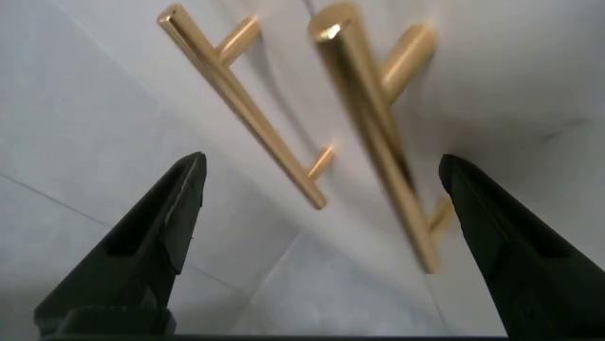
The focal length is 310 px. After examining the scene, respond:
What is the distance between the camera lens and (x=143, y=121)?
20.45 inches

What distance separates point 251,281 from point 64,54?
2.076ft

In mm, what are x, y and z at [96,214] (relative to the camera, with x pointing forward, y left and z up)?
(531, 355, -76)

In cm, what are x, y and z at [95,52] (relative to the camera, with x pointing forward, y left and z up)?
(44.6, 29.9, 17.2)

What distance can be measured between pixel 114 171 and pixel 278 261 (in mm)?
490

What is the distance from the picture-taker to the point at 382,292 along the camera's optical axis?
71.2 centimetres

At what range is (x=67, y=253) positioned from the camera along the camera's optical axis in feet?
1.728

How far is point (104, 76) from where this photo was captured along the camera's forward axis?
0.464 m

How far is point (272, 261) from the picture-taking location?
844mm

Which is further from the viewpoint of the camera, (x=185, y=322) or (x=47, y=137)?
(x=185, y=322)

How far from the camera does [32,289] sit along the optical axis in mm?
515

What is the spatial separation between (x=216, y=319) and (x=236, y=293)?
0.269 ft

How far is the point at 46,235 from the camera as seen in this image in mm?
499

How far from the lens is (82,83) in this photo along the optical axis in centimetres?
45.2

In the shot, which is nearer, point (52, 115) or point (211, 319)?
point (52, 115)

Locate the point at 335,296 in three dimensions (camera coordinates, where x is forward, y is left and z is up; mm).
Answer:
(758, -80, -308)

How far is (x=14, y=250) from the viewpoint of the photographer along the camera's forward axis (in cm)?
48.1

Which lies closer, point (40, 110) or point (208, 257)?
point (40, 110)

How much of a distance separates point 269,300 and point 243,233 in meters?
0.228

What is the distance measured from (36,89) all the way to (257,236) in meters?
0.513

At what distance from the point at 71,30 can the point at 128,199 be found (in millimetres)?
277
